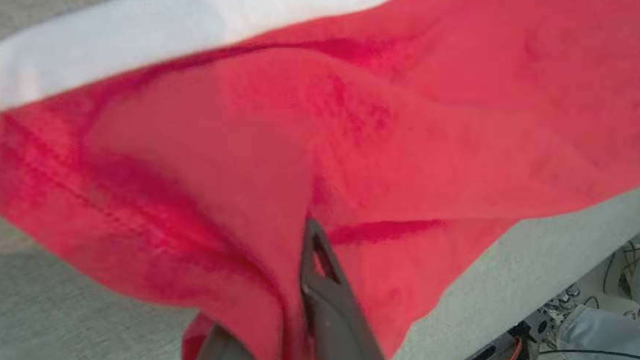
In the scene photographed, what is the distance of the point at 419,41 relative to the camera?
0.141 meters

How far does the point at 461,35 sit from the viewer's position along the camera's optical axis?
149mm

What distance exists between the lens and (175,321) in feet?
0.458

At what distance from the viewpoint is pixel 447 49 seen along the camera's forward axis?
0.482 feet

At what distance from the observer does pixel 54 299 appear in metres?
0.117

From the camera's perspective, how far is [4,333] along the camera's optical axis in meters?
0.111

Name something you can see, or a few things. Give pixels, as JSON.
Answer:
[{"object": "garment", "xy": [416, 104]}]

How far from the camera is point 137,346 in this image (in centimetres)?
13.5

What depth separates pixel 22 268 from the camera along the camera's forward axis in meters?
0.111

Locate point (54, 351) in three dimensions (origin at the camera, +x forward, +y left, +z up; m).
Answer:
(0.120, 0.097, -0.062)
